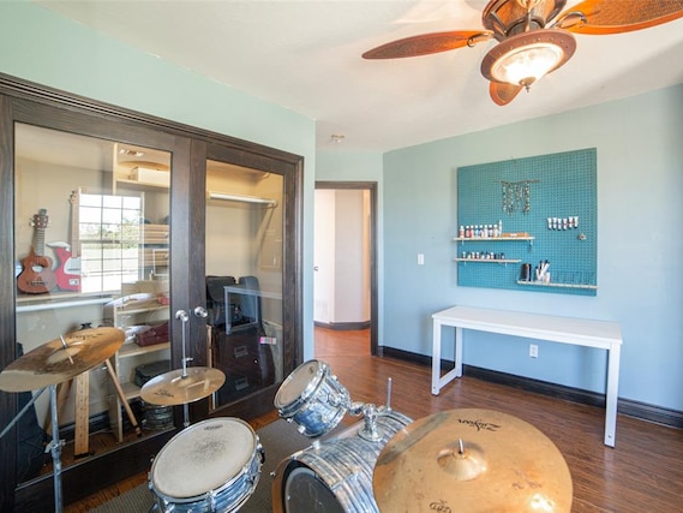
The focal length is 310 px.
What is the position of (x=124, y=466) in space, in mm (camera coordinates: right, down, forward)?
(-1231, 1198, 1859)

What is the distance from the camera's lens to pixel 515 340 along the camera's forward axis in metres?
2.82

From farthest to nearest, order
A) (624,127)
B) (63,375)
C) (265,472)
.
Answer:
1. (624,127)
2. (265,472)
3. (63,375)

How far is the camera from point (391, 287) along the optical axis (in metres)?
3.78

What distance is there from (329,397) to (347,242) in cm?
387

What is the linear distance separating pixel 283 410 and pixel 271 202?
1.74 m

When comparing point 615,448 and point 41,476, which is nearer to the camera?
point 41,476

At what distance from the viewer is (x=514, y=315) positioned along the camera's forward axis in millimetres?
2700

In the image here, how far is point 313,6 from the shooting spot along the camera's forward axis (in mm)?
1498

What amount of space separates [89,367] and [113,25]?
1691 mm

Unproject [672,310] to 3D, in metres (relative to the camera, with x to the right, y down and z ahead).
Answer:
(2.42, 0.39, 2.14)

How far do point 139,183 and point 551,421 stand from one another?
3283 mm

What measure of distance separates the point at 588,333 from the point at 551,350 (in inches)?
24.2

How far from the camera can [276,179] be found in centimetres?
264

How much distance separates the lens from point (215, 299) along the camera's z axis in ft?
7.58

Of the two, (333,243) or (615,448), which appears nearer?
(615,448)

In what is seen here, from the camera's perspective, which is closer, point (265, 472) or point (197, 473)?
point (197, 473)

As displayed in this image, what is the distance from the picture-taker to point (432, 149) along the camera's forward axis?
133 inches

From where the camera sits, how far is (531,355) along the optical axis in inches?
108

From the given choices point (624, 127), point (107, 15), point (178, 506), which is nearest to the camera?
point (178, 506)

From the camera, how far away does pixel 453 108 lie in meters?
2.55

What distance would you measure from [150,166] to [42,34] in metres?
0.71

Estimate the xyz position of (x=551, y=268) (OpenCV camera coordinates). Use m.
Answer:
(1.85, 0.10, 2.63)
